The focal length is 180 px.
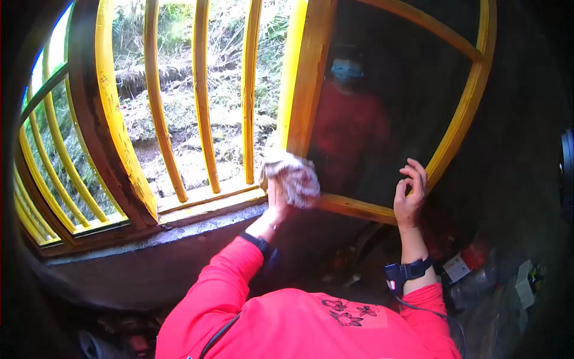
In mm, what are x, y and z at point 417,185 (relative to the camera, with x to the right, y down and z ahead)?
(231, 16, 291)

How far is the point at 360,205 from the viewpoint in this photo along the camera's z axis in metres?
0.498

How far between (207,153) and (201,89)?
0.532 ft

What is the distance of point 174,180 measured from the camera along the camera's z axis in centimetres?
40.1

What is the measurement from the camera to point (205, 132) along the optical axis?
0.377 meters

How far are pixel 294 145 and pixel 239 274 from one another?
0.296 metres

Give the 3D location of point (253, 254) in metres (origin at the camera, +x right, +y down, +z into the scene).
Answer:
(-0.081, 0.155, 0.338)

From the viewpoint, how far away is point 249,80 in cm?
34.9

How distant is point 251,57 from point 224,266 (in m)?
0.417

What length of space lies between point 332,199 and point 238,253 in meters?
0.302

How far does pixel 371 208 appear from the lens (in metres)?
0.490

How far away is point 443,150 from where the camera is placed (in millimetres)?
333

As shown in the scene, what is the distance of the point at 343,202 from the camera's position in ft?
1.659

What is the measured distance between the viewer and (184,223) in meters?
0.442

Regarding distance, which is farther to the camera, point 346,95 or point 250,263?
point 346,95

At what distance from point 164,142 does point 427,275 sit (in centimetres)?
61.8

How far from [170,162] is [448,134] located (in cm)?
66.6

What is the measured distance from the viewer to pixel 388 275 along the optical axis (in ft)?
0.973

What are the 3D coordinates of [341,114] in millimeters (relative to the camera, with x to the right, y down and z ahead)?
(176, -235, 649)
